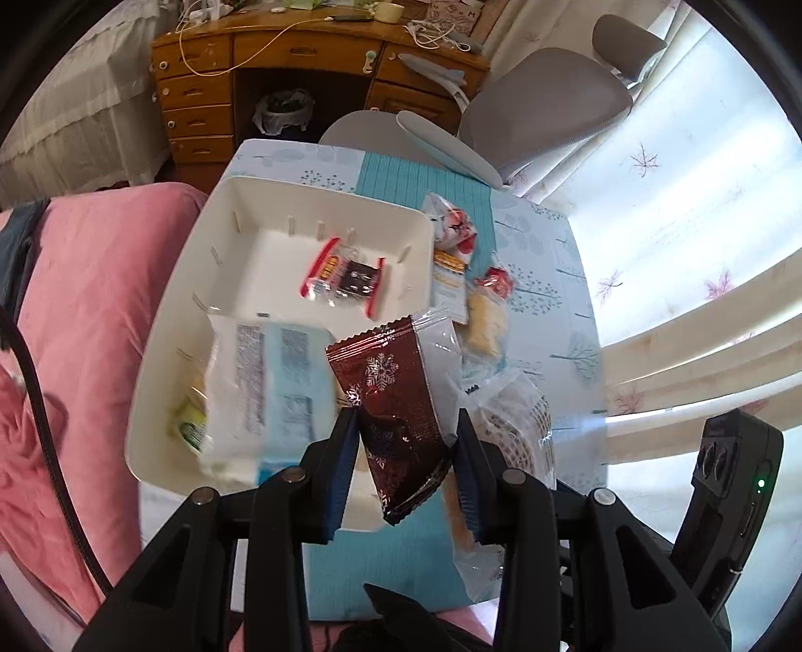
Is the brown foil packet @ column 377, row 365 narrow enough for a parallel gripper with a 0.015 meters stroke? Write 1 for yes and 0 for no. 0
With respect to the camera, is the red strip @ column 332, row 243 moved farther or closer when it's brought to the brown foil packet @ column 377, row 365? closer
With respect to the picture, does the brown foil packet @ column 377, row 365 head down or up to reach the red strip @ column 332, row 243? up
